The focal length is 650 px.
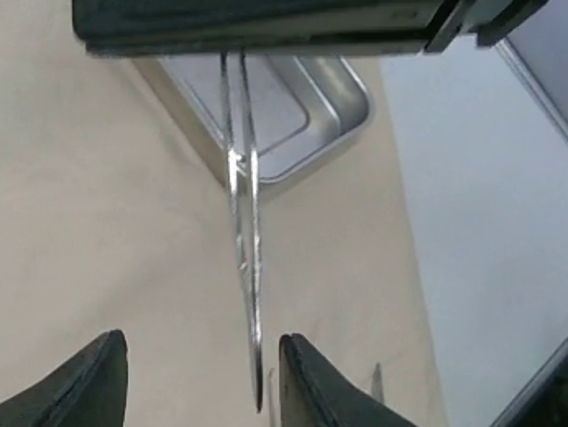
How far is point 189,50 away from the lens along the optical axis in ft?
0.517

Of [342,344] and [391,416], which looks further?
[342,344]

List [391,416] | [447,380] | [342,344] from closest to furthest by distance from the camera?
1. [391,416]
2. [342,344]
3. [447,380]

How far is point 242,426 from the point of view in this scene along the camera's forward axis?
466 mm

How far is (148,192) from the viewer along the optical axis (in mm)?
502

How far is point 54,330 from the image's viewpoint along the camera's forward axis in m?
0.434

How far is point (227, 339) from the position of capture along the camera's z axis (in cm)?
48.6

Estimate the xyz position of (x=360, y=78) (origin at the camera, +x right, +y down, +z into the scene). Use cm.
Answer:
(6.8, -12.2, 60.7)

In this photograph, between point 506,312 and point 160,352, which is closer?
point 160,352

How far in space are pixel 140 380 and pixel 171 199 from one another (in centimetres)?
14.4

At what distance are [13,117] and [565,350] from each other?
537 mm

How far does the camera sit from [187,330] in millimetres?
475

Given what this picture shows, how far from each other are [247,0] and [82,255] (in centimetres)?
35.9

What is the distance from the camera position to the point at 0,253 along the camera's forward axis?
1.433ft

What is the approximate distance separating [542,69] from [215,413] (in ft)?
1.948

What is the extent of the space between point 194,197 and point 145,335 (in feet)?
0.394

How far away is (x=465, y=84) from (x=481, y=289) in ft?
0.737

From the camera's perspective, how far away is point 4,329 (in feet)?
1.377

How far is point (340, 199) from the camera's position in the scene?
57.9 cm

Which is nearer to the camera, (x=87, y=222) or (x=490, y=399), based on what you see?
(x=87, y=222)

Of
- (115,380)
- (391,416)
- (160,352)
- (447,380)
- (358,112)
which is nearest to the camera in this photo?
(391,416)

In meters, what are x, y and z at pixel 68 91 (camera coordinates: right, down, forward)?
(-0.170, -0.096, 0.504)

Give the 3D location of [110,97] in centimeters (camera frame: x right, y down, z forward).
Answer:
(-14.0, -9.3, 51.9)
